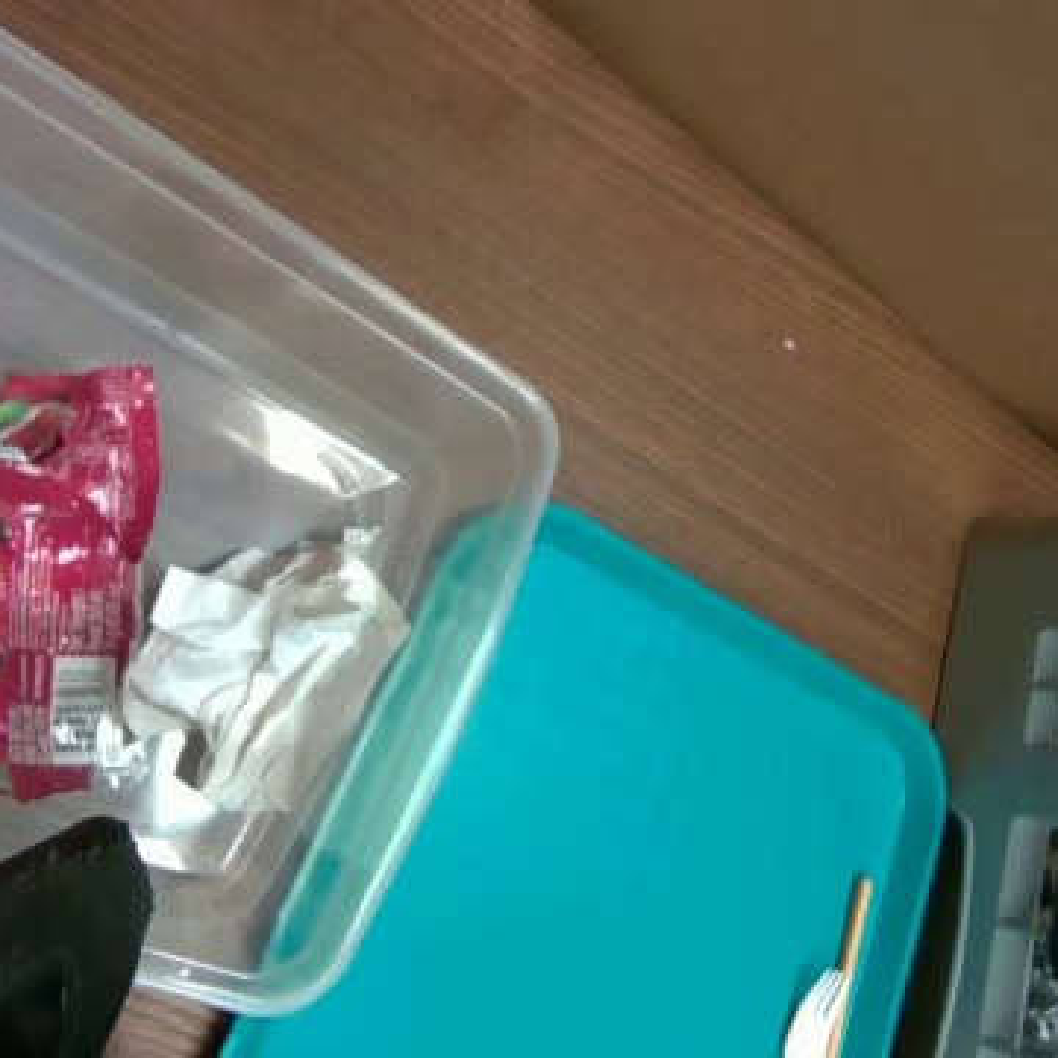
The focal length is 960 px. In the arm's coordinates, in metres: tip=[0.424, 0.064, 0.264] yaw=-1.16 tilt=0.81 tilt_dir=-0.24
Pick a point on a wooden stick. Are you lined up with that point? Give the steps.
Wooden stick: at (865, 883)
Going straight down, the gripper lands at: (181, 735)
Error right in the image ≈ 0.321 m
Error up in the image ≈ -0.079 m
Image right, in the arm's axes = (cos(yaw), sin(yaw)) = (cos(-1.16), sin(-1.16)) = (0.399, -0.917)
Image up, in the arm's axes = (-sin(yaw), cos(yaw)) = (0.917, 0.399)
Move = error right * image right + error up * image up = 0.321 * (0.399, -0.917) + (-0.079) * (0.917, 0.399) = (0.056, -0.326) m
Goal = tip + move = (0.424, 0.064) + (0.056, -0.326) = (0.480, -0.262) m
Distance to move = sqrt(0.056^2 + (-0.326)^2) = 0.331 m
Lined up (within 0.02 m)? 0.331 >= 0.02, so no
